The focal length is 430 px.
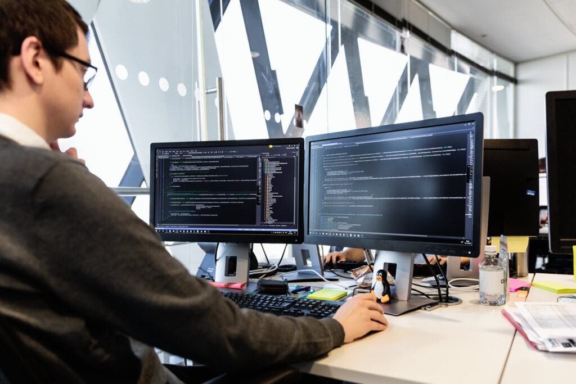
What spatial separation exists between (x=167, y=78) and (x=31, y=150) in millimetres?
2142

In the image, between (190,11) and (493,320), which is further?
(190,11)

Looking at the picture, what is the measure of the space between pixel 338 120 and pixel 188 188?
288 centimetres

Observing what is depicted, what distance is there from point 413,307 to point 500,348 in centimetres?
31

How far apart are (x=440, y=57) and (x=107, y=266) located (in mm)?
6360

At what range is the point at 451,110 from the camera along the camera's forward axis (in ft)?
21.6

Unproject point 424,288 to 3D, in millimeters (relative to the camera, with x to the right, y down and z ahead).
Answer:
(481, 340, 1507)

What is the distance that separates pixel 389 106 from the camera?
16.7 ft

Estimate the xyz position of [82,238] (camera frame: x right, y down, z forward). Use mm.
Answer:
(-275, 62, 576)

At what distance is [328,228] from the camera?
1.42 metres

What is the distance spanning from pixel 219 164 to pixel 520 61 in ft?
28.5

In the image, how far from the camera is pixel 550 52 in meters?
7.84

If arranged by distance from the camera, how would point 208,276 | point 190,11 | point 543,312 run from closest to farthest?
point 543,312
point 208,276
point 190,11

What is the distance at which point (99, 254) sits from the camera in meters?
0.58

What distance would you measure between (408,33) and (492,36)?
2.52 meters

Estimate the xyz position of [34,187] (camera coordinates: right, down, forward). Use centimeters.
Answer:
(-33, -1, 56)

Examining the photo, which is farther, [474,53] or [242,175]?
[474,53]

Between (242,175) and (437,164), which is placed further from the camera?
(242,175)

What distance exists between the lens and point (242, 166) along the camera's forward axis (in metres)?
1.51

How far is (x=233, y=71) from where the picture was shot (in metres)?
3.11

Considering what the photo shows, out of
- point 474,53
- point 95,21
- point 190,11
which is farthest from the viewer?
point 474,53

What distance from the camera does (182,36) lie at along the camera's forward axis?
270cm

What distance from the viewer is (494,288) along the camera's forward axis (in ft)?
4.15
